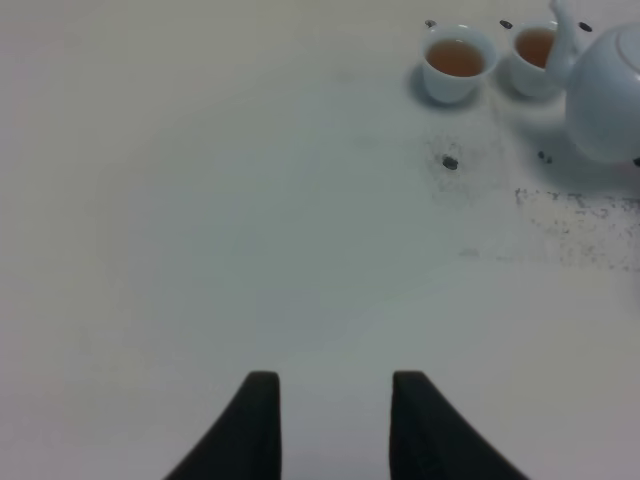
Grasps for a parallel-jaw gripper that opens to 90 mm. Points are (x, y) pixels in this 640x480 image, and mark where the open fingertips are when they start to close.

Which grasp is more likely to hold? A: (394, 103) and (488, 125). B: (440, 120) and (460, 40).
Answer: B

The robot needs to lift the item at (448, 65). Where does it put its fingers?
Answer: [[400, 63], [499, 94]]

